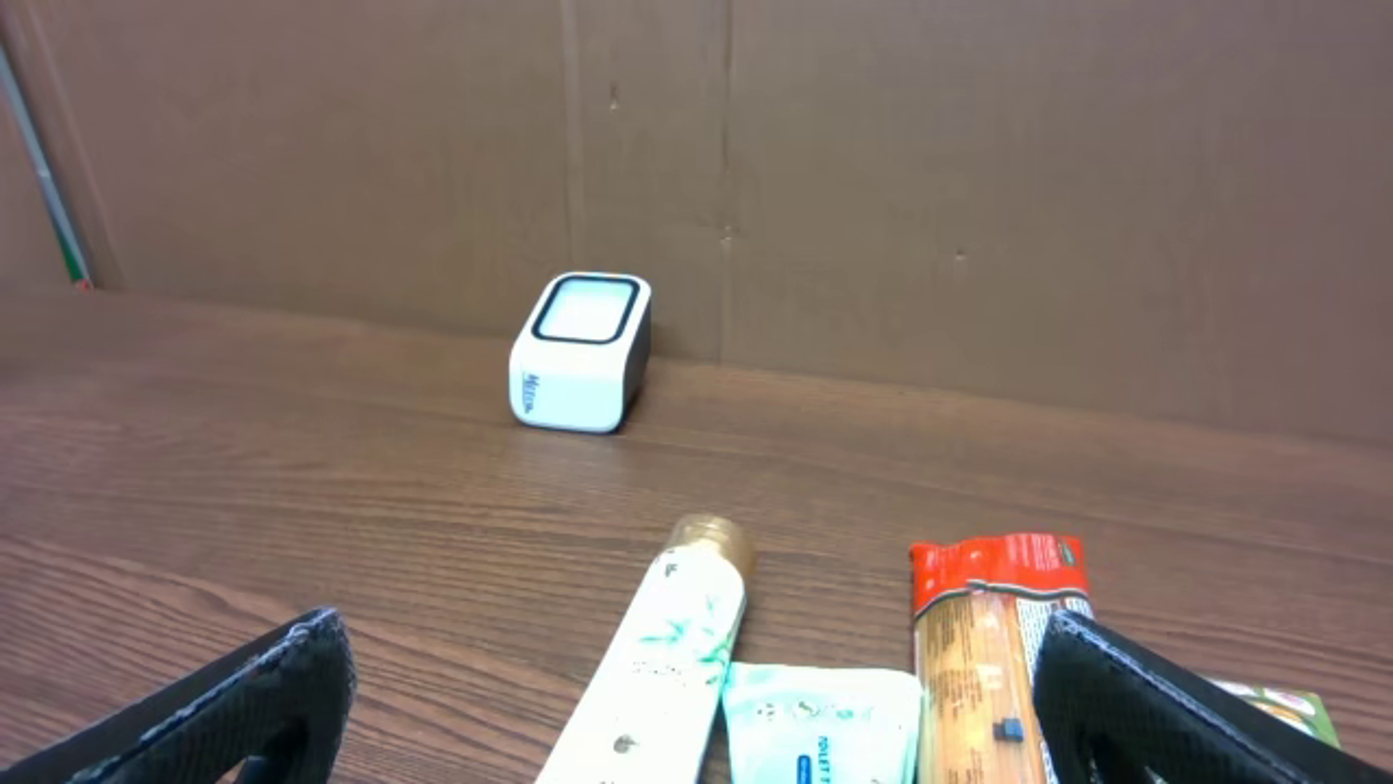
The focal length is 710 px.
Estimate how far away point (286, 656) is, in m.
0.081
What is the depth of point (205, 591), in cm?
37.2
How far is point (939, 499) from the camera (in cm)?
45.5
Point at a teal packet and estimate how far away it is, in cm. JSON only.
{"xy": [819, 721], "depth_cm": 26.9}
